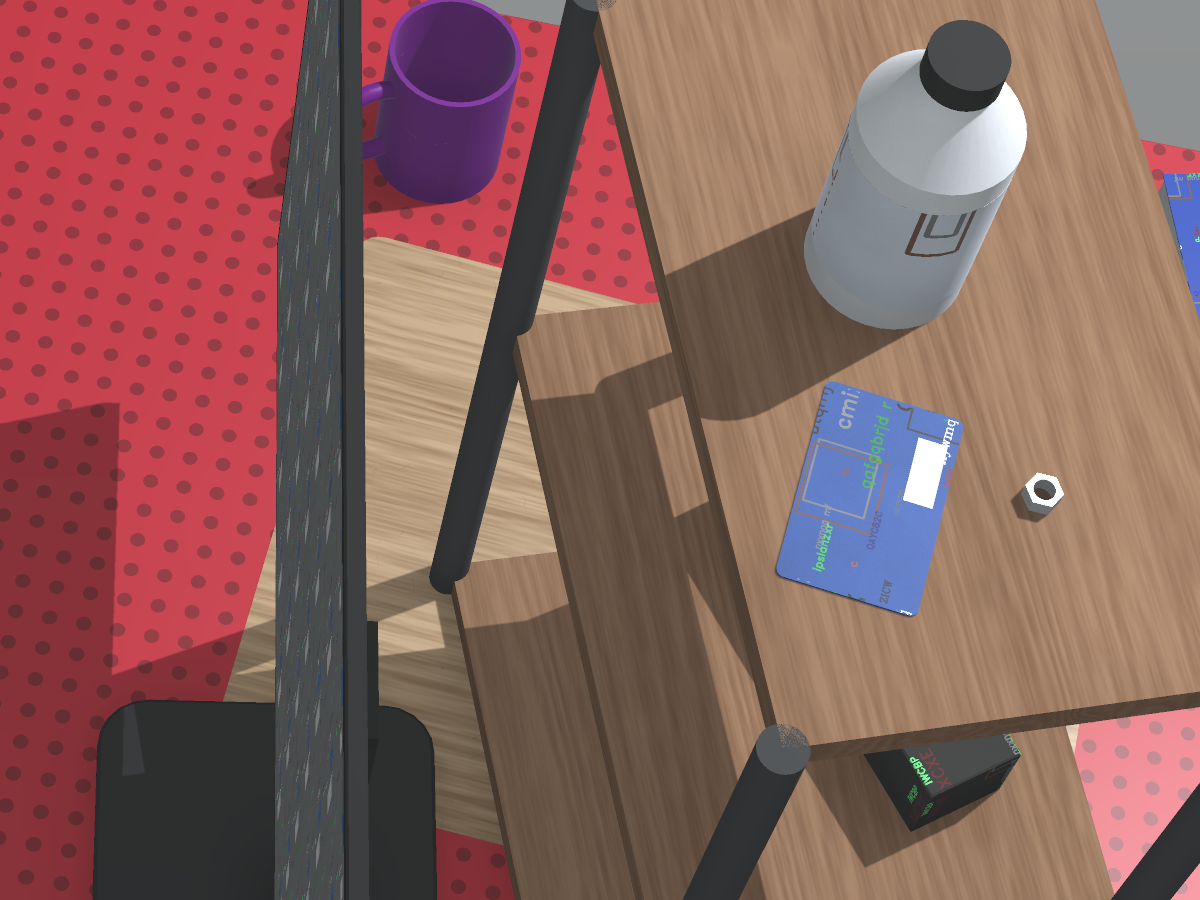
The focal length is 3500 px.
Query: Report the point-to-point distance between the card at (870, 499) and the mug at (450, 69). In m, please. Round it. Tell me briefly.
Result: 0.7 m or so.
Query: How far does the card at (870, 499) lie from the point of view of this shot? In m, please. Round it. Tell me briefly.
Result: Maybe 1.3 m.
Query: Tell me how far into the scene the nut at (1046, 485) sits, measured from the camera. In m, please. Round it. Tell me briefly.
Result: That's 1.3 m.
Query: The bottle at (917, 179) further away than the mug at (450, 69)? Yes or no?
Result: No.
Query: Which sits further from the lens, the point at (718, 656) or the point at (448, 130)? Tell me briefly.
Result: The point at (448, 130) is further away.
